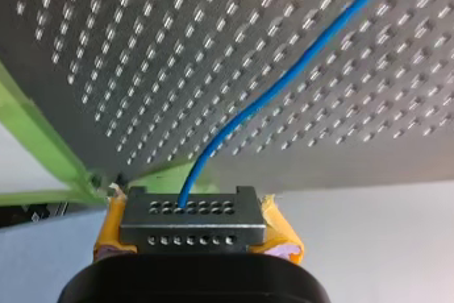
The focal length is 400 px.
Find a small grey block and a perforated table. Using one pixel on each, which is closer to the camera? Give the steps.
Small grey block: at (194, 215), depth ≈ 11.9 cm
Perforated table: at (121, 66), depth ≈ 28.0 cm
Compare the depths: 11.9 < 28.0
Answer: small grey block
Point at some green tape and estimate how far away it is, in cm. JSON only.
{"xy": [24, 106], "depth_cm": 32.6}
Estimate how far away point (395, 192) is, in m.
0.41
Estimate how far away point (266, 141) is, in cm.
32.1
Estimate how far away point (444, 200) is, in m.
0.40
